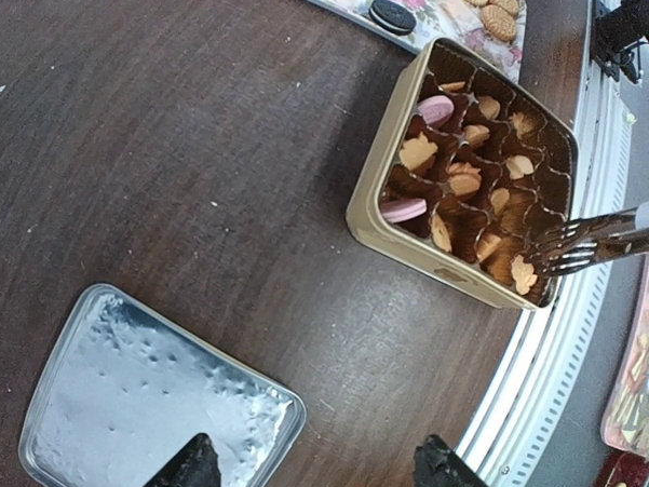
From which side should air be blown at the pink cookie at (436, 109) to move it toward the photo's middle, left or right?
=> right
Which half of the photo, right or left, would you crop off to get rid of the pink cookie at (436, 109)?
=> right
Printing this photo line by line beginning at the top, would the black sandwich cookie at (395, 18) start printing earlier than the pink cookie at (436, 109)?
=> yes
